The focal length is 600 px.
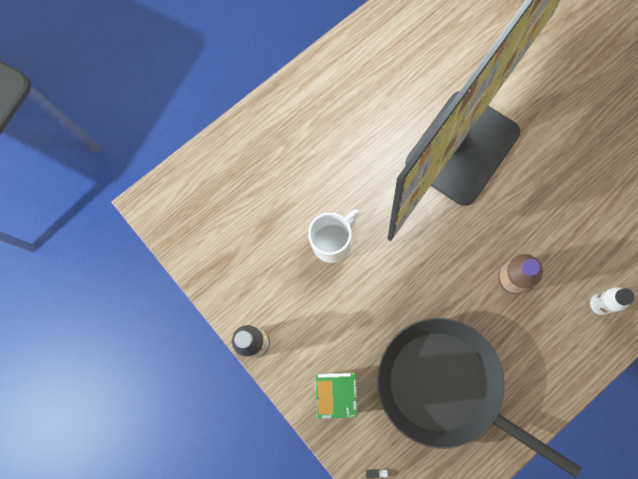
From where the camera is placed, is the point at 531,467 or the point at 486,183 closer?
the point at 486,183

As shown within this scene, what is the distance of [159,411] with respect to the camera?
6.001ft

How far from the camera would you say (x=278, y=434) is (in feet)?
5.863

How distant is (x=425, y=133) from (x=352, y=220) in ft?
0.819

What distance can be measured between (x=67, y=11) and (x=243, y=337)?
162.8cm

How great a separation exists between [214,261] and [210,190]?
0.154 metres

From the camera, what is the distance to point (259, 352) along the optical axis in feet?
3.734

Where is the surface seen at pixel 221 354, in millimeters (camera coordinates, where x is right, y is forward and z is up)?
(-295, 1853, -349)

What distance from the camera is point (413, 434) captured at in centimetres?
111.5

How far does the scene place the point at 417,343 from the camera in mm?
1180

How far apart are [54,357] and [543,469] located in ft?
4.922

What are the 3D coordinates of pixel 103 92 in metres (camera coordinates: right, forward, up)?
(-0.729, 2.080, 0.497)

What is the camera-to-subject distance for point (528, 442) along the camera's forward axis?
107.4 cm

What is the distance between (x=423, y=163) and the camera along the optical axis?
2.736 ft

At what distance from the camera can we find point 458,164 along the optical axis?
1.249 meters

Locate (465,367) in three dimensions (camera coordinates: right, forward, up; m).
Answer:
(0.287, 1.163, -0.250)

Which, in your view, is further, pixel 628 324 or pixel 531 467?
pixel 531 467

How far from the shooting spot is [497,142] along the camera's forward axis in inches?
49.35

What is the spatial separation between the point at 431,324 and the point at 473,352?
10.2 cm

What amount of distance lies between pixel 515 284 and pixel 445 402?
264 mm
